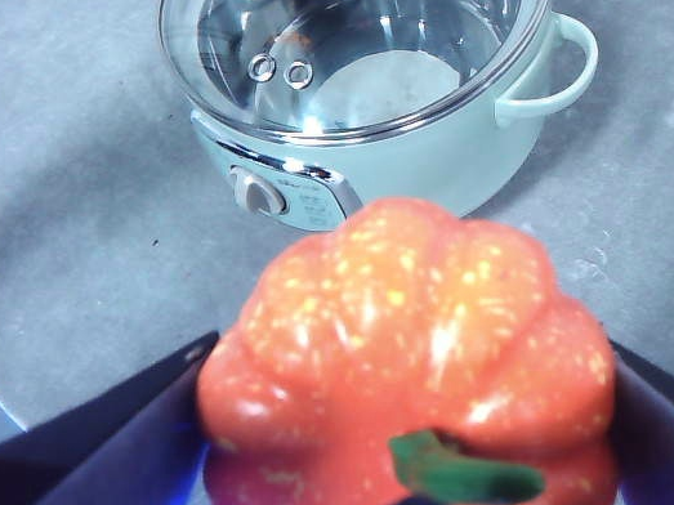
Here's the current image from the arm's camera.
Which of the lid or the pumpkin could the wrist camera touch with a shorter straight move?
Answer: the pumpkin
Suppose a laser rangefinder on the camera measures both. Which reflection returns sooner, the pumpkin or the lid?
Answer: the pumpkin
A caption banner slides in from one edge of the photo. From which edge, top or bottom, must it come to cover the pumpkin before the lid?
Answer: bottom
